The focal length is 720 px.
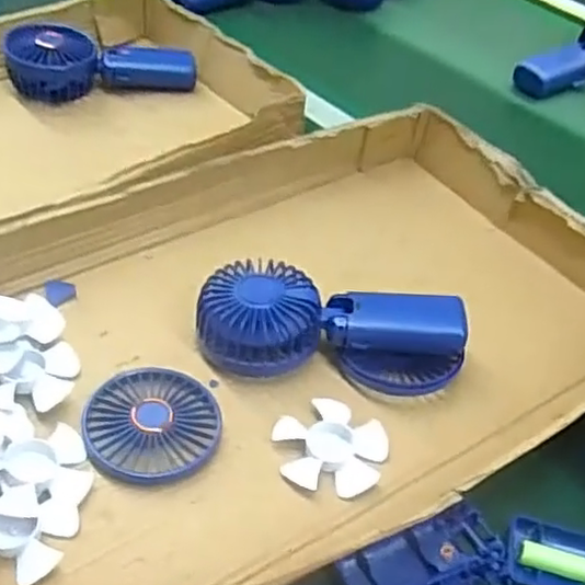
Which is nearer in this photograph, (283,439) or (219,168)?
(283,439)

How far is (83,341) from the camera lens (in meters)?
0.497

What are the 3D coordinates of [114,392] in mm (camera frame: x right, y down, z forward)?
(-117, 66, 458)

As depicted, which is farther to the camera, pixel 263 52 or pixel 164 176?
pixel 263 52

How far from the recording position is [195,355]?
1.678 feet

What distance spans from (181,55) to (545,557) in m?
0.592

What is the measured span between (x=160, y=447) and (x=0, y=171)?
1.219ft

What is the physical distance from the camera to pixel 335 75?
87.2cm

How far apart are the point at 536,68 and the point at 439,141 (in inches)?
9.31

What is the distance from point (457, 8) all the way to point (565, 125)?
24.2cm

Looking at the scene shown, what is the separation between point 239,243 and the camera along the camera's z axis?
595 millimetres

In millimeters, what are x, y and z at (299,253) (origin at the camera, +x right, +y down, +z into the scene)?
(4, -28, 597)

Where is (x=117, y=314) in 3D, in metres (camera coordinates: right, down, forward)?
(-0.129, 0.018, 0.524)

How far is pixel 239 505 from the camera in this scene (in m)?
0.420

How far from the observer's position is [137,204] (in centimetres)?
56.4

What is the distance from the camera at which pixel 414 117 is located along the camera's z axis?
668 millimetres

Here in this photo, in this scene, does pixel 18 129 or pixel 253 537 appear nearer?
pixel 253 537

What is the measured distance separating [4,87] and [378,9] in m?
0.472

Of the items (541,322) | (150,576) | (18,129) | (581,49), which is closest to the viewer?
(150,576)

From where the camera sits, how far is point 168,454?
0.432 meters

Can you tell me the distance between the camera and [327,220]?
2.055ft

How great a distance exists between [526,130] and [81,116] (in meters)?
0.452

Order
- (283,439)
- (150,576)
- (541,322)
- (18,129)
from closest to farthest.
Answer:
(150,576)
(283,439)
(541,322)
(18,129)
